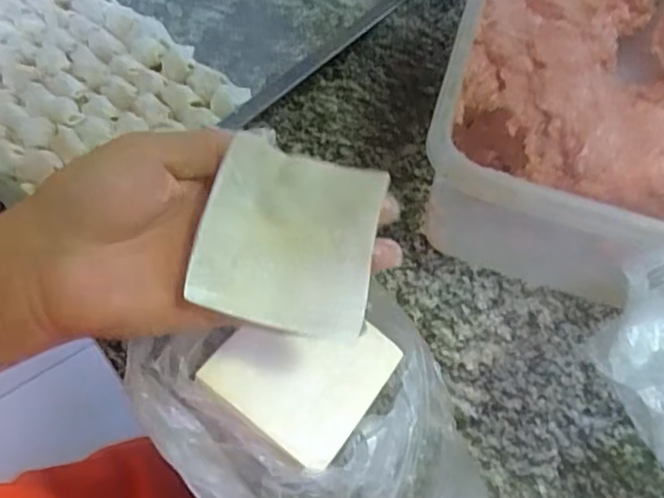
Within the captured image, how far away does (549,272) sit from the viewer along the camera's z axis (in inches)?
15.09

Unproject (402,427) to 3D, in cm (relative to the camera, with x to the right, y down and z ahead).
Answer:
(3.4, 8.5, 30.3)

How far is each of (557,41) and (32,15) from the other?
36.8 cm

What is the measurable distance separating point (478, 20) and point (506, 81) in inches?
1.67

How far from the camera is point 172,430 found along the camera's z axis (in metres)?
0.292

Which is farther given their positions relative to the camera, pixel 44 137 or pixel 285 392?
pixel 44 137

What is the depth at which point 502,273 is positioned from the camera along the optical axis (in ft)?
1.297

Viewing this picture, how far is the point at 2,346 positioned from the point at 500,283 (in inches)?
10.89

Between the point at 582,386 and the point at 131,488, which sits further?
the point at 131,488

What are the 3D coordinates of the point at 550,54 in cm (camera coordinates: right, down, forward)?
(13.7, -12.2, 39.6)

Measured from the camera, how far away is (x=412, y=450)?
307 mm

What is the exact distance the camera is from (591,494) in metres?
0.328

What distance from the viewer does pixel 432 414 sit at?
318 millimetres

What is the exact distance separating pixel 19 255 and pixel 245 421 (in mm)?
125

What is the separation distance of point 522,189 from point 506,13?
0.158 metres

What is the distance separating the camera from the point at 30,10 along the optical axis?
0.463 m

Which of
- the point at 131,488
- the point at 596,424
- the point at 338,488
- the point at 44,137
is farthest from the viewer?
the point at 131,488

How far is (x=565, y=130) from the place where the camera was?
14.98 inches

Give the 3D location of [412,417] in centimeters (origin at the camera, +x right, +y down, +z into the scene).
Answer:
(3.9, 8.2, 30.7)

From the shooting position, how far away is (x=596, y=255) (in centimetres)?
34.9

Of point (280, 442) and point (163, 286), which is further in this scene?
point (280, 442)

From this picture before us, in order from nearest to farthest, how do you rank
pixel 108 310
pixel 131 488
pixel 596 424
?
pixel 108 310 → pixel 596 424 → pixel 131 488

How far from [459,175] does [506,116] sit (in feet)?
0.252
